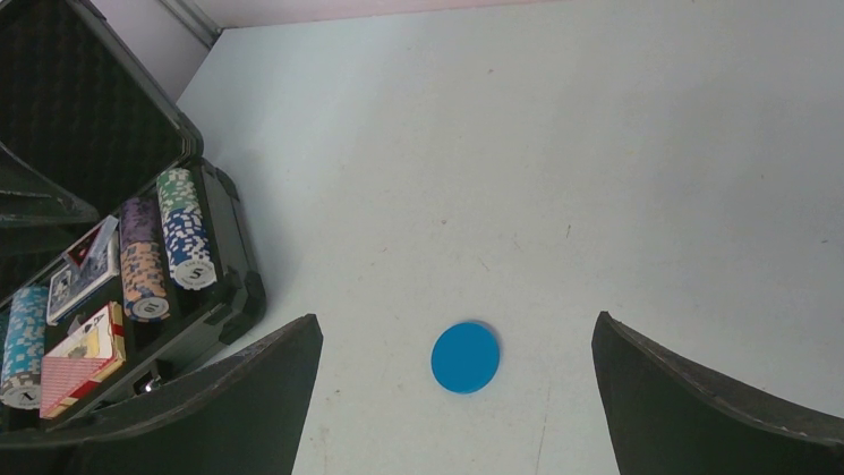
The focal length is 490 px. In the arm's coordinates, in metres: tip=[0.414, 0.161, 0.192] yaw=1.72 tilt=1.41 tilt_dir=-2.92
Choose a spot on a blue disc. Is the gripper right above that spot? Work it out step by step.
Blue disc: at (467, 346)
Where the gripper would land: (580, 432)
Error right in the picture ≈ -0.071 m
Error up in the picture ≈ 0.064 m
Picture right, in the arm's axes = (cos(yaw), sin(yaw)) = (cos(1.72), sin(1.72)) = (-0.149, 0.989)
Picture up, in the arm's axes = (-sin(yaw), cos(yaw)) = (-0.989, -0.149)
Move = error right × picture right + error up × picture up = -0.071 × (-0.149, 0.989) + 0.064 × (-0.989, -0.149) = (-0.053, -0.080) m
New position = tip + move = (0.414, 0.161) + (-0.053, -0.080) = (0.361, 0.081) m
Distance to move = √((-0.053)² + (-0.080)²) = 0.096 m
Lined up (within 0.02 m)? 0.096 ≥ 0.02, so no
